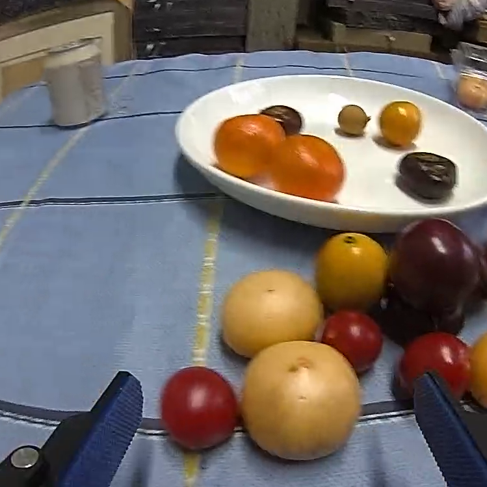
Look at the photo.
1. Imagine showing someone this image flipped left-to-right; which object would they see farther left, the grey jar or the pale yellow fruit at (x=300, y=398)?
the pale yellow fruit
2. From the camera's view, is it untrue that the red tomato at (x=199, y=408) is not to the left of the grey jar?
no
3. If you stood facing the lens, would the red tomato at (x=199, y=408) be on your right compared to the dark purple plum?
yes
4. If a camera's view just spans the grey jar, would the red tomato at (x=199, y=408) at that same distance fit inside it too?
yes
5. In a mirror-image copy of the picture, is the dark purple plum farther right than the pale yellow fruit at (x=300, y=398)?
no
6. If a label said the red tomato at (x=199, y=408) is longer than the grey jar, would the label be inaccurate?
yes
